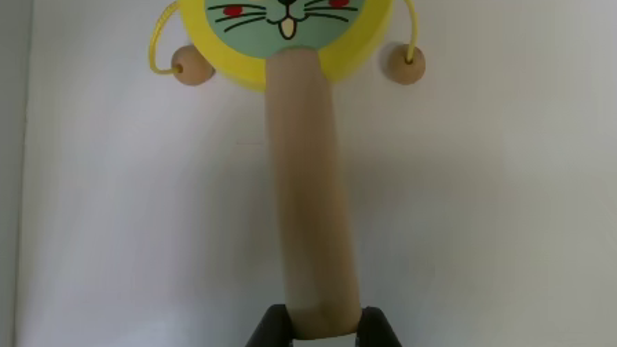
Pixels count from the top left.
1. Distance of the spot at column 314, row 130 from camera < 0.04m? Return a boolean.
False
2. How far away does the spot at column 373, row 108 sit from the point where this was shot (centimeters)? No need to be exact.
14cm from the camera.
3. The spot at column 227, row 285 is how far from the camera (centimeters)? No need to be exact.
Approximately 13cm.
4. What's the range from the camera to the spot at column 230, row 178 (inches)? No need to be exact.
The spot at column 230, row 178 sits about 5in away.
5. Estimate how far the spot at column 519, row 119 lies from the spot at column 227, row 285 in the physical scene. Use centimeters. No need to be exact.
Looks like 10cm.
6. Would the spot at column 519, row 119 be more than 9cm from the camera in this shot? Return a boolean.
True
